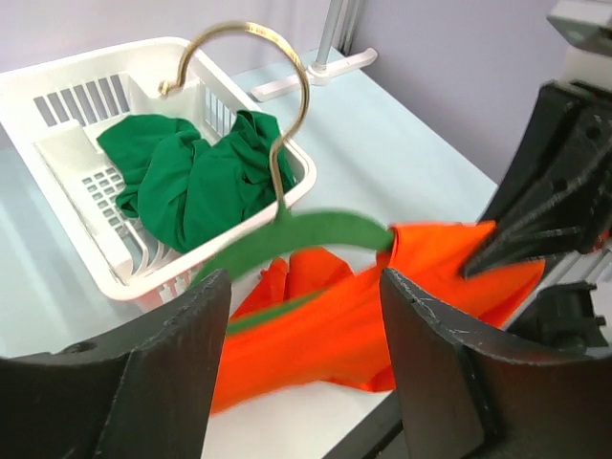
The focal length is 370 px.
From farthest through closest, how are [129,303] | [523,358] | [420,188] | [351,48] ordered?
1. [351,48]
2. [420,188]
3. [129,303]
4. [523,358]

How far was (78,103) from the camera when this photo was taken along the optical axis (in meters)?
0.622

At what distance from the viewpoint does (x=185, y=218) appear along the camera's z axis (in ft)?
1.624

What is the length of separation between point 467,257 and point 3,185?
703 mm

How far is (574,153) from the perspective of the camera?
0.212m

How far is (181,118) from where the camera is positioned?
0.678 m

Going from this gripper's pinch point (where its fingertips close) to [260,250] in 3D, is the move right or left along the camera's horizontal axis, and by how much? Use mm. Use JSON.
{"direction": "left", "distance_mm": 21}

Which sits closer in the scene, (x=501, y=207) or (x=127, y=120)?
(x=501, y=207)

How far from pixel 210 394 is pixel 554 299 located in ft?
1.732

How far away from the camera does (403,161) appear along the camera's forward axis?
0.782 metres

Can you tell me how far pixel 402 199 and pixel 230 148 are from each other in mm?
344

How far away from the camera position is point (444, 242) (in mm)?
226

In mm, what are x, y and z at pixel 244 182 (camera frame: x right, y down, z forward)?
(-98, -76, 566)

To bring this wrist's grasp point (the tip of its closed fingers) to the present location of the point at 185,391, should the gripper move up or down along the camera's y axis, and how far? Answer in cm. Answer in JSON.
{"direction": "down", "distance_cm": 2.3}

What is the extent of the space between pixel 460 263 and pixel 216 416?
377mm

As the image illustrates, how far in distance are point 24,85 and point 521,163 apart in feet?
2.191

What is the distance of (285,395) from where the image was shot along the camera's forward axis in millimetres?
498

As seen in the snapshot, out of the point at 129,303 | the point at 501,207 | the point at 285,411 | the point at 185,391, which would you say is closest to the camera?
the point at 185,391

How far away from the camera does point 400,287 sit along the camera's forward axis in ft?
0.396

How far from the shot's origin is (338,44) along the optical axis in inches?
38.74

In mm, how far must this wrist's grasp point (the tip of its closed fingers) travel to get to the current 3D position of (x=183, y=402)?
68

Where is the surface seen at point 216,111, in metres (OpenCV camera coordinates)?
(-0.166, -0.216, 0.665)

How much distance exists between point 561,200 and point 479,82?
2.138ft

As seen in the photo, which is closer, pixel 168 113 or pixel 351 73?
pixel 168 113

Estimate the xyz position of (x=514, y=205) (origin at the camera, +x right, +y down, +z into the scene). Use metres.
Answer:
(0.133, -0.018, 0.241)

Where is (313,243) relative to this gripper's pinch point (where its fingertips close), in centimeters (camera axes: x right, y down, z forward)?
(0.4, -1.2, 3.6)

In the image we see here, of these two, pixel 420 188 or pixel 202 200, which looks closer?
pixel 202 200
